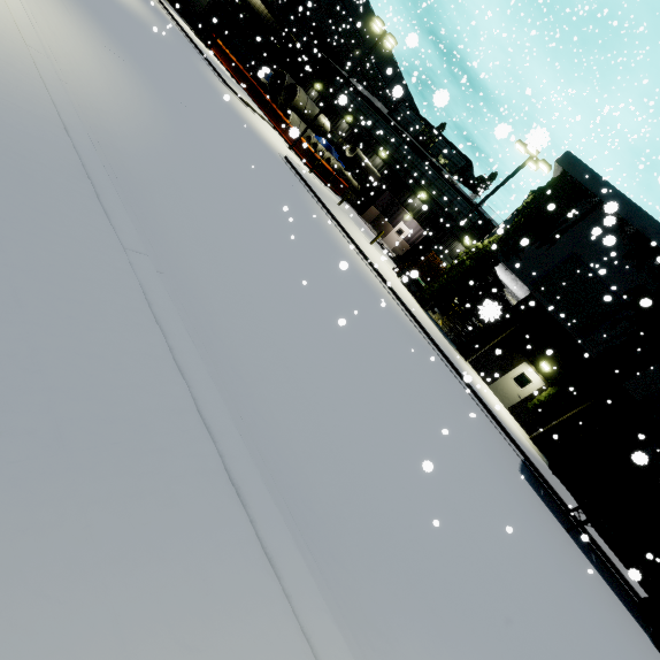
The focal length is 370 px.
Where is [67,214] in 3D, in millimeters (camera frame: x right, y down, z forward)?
(-2956, -1294, 4082)

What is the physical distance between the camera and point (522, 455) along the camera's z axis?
15.9 meters

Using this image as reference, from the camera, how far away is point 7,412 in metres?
2.34

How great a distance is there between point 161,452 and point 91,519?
2.42 feet

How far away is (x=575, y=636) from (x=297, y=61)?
168ft

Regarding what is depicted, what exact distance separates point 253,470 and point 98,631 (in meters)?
1.71

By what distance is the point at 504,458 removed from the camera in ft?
44.1

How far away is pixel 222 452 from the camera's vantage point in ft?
11.2

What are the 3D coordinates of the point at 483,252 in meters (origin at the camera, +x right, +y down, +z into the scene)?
(8.71, -4.39, 21.34)

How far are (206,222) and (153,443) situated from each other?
570 cm

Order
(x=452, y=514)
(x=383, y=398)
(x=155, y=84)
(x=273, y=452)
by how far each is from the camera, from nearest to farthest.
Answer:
(x=273, y=452), (x=452, y=514), (x=383, y=398), (x=155, y=84)

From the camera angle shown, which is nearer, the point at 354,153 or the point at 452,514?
the point at 452,514

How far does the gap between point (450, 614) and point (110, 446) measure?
4.87m

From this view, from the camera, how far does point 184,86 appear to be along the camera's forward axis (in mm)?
15488

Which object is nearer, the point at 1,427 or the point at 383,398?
the point at 1,427

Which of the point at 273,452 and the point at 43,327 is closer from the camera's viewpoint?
the point at 43,327

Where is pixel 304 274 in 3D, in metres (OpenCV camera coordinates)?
(-0.74, -1.54, 10.28)

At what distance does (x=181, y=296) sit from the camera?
5153 mm

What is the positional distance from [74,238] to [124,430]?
2.37 m

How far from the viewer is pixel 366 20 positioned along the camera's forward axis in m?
43.2

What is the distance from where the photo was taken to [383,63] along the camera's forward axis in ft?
161

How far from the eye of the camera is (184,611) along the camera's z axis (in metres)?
2.32

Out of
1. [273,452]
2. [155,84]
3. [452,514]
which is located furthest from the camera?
[155,84]
